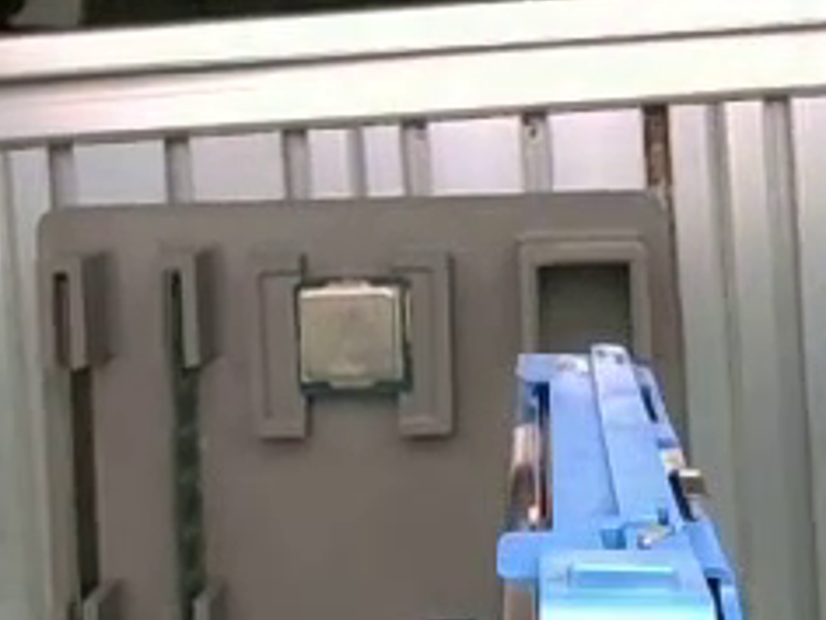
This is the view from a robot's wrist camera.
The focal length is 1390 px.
The width across the square silver processor chip works out to 1.3 inches.
The range from the camera to the square silver processor chip is 17.4 inches.
